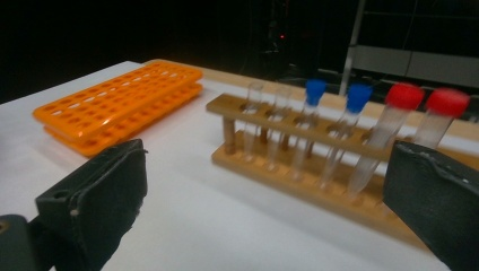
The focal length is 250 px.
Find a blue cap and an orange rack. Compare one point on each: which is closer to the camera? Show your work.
Blue cap: at (359, 92), depth: about 18.7 cm
Orange rack: at (95, 117), depth: about 32.6 cm
Comparison: 18.7 < 32.6
Closer: blue cap
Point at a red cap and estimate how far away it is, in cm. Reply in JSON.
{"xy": [447, 101], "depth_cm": 16.1}
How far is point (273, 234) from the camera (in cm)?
22.9
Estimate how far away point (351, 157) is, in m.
0.315
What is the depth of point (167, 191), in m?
0.277
